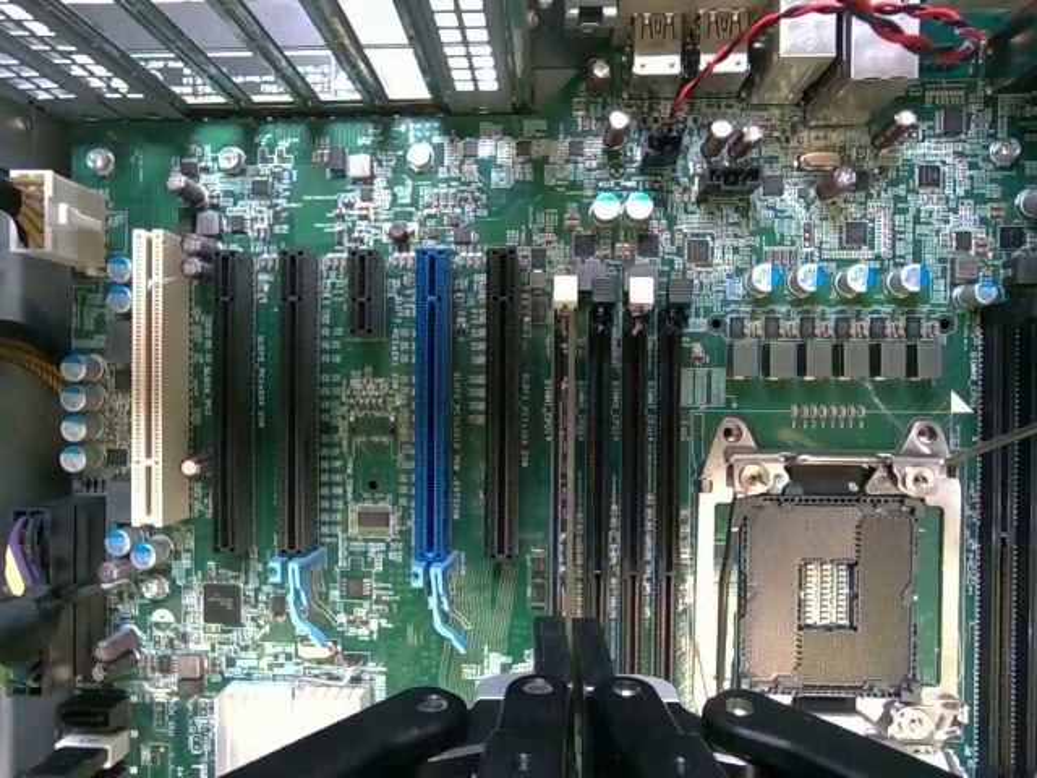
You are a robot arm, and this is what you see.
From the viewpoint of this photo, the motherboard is 0.194 m away.
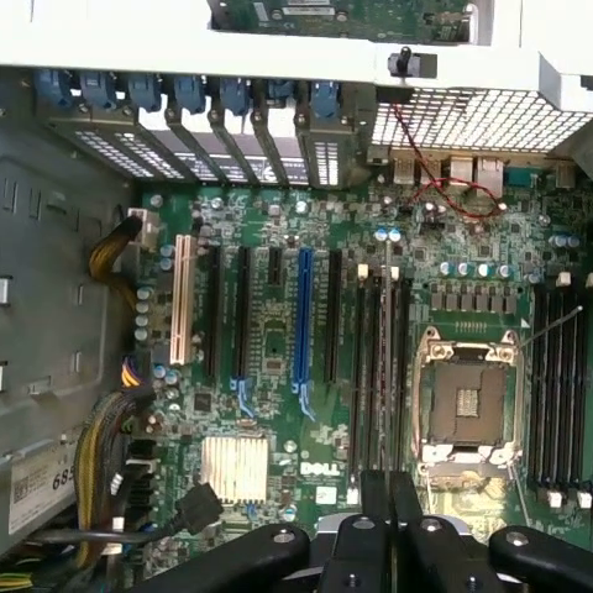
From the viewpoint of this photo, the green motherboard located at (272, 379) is 0.337 m away.
